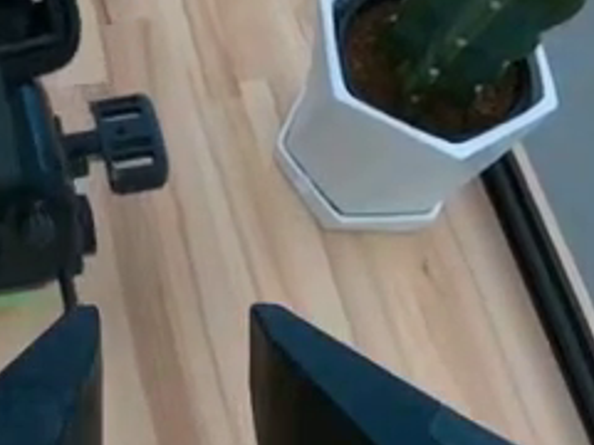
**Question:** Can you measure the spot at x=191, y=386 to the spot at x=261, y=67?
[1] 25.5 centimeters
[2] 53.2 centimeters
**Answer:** [1]

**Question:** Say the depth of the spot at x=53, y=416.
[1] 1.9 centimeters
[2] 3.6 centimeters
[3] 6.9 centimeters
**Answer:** [3]

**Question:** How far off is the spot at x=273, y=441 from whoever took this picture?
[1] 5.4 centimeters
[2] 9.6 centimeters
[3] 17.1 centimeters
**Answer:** [2]

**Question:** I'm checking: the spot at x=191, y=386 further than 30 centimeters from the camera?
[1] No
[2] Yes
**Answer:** [2]

